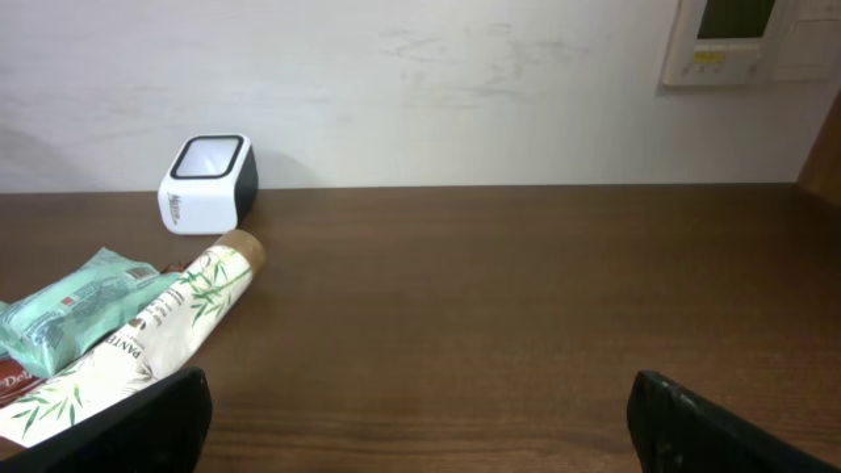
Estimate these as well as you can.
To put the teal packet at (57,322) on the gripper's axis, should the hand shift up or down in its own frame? down
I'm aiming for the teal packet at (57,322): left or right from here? left
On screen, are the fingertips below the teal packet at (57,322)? yes
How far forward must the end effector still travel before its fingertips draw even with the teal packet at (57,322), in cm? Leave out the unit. 16.2
